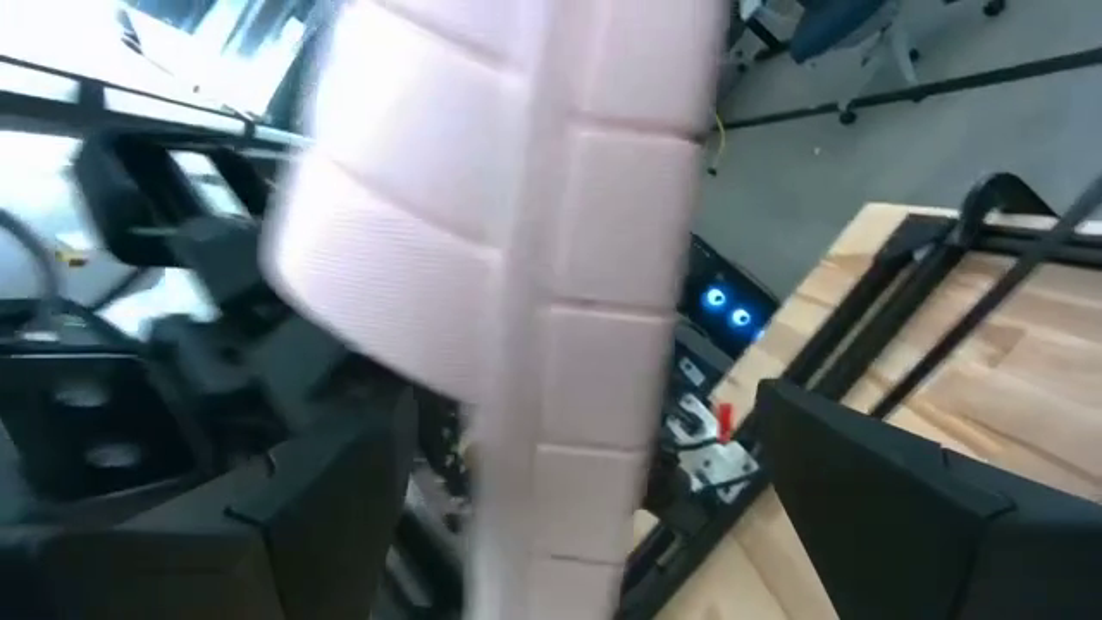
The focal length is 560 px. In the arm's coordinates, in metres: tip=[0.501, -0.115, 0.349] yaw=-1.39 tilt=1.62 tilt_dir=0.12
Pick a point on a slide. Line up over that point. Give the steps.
Slide: at (517, 259)
Going straight down, the gripper lands: below the picture
Offset right in the picture ≈ 0.015 m
Offset up in the picture ≈ -0.021 m (measured parallel to the ground, though from here the point appears above the landing spot)
Picture right, in the arm's axes = (cos(yaw), sin(yaw)) = (cos(-1.39), sin(-1.39)) = (0.180, -0.984)
Picture up, in the arm's axes = (-sin(yaw), cos(yaw)) = (0.984, 0.180)
Move = offset right × picture right + offset up × picture up = 0.015 × (0.180, -0.984) + (-0.021) × (0.984, 0.180) = (-0.018, -0.019) m
Target = tip + move = (0.501, -0.115) + (-0.018, -0.019) = (0.483, -0.134) m
Length of the move = √((-0.018)² + (-0.019)²) = 0.026 m
Already lined up (within 0.02 m)? 0.026 ≥ 0.02, so no
